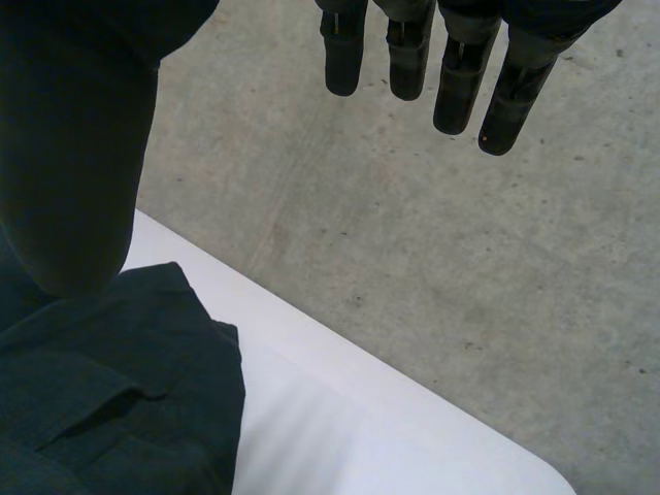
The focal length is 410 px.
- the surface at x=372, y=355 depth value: 28.8 inches
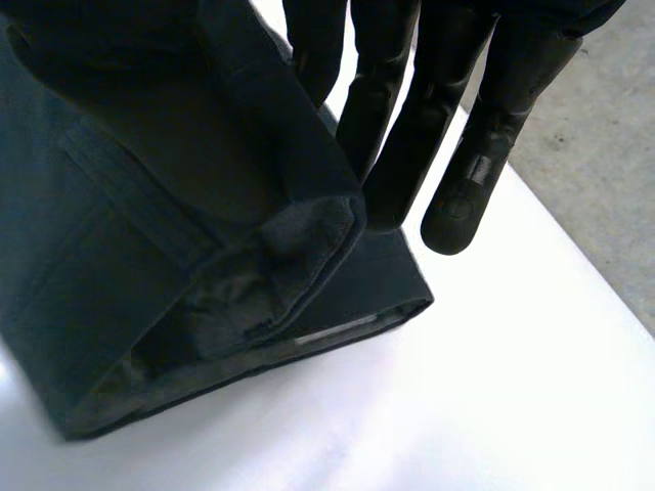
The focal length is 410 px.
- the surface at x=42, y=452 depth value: 6.6 inches
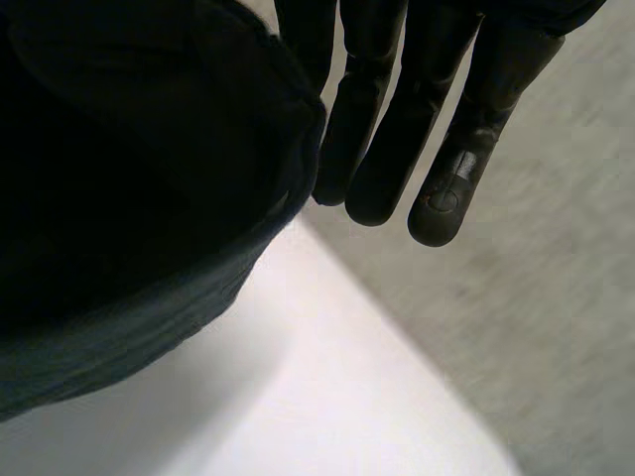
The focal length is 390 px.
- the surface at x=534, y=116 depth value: 19.8 inches
